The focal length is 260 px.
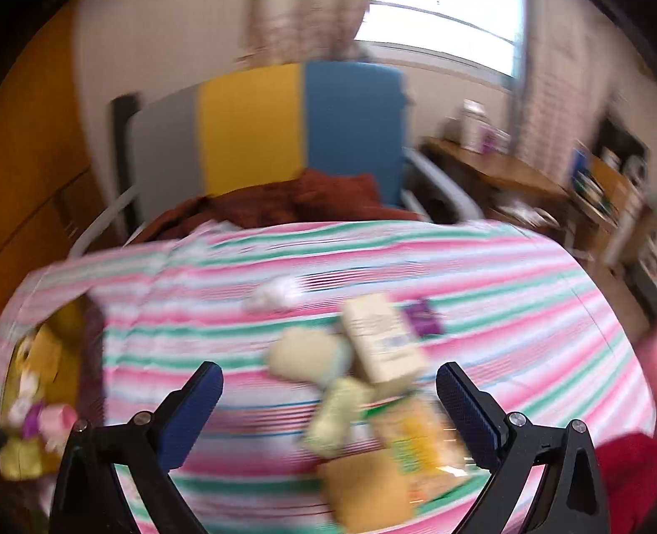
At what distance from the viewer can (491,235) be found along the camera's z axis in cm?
43.5

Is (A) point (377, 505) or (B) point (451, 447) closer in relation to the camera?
(A) point (377, 505)

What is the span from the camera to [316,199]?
49.9cm

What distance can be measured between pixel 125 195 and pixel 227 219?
0.636 metres

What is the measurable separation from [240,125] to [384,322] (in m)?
0.860

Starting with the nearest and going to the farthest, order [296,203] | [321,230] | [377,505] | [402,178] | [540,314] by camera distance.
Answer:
[377,505] < [540,314] < [321,230] < [296,203] < [402,178]

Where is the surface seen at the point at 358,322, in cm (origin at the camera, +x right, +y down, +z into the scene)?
(2.8, 5.2, 23.6)

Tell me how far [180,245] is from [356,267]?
0.321m

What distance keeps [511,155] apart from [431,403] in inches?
56.58

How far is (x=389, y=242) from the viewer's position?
40.5 centimetres

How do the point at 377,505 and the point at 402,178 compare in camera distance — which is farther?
the point at 402,178

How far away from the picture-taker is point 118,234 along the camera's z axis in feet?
3.868

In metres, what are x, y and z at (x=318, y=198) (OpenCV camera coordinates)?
(-0.020, -0.134, 0.494)

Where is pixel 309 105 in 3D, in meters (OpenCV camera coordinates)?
(-0.065, -0.563, 0.767)

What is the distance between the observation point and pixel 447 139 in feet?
3.487

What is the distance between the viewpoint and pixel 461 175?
81.6 centimetres

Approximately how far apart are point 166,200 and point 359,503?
1.126 meters

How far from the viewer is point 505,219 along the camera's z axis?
2.594ft

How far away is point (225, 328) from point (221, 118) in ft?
2.687

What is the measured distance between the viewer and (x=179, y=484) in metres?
0.138

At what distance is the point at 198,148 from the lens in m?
0.798

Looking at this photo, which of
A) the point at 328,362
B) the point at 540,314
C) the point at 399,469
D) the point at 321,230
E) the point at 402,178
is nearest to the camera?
the point at 399,469
